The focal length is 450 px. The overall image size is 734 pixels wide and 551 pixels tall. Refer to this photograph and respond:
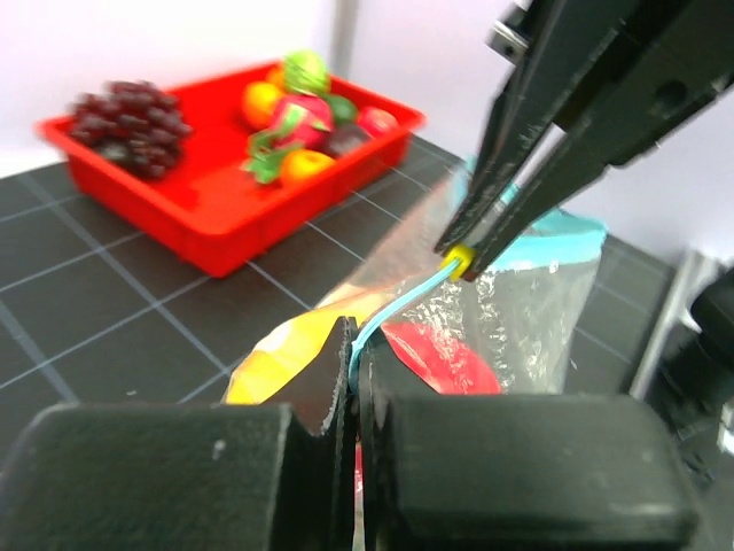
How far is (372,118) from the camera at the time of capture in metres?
0.672

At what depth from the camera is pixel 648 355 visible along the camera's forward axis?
1.639 ft

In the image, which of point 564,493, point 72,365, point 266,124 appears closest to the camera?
point 564,493

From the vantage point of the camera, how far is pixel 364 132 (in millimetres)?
636

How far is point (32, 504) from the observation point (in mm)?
30

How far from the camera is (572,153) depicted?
13.6 cm

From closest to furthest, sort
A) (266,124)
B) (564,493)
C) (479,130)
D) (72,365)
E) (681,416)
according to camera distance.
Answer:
(564,493) → (72,365) → (681,416) → (266,124) → (479,130)

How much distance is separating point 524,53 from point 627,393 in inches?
16.35

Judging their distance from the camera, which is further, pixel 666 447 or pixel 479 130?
pixel 479 130

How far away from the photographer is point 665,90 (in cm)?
12.3

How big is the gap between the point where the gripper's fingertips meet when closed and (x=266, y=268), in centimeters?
37.6

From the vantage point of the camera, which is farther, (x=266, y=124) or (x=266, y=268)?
(x=266, y=124)

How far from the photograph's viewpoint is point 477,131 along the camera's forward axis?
0.808 metres

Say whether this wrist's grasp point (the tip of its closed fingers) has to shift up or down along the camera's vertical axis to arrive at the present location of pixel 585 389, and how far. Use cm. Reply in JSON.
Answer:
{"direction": "down", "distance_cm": 9.6}

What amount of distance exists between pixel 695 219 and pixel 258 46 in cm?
75.5

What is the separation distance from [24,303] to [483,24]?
0.734 m

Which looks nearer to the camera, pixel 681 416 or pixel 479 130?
pixel 681 416

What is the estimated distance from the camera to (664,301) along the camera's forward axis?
0.589 meters

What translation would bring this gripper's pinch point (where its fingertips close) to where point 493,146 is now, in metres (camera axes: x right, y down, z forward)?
(0.052, -0.069, 0.025)

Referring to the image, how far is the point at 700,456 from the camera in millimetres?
406

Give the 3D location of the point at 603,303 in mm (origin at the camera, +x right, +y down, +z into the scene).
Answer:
(296, 32, 563)

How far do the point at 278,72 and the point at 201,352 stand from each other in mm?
506

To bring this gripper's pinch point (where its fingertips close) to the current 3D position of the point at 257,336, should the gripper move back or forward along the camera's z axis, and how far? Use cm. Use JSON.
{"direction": "forward", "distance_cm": 28.6}

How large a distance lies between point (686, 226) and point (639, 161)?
124 millimetres

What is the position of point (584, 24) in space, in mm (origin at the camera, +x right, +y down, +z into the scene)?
(60, -70, 123)

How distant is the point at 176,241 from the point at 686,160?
692 millimetres

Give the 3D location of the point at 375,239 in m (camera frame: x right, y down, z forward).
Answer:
(0.010, -0.049, 0.578)
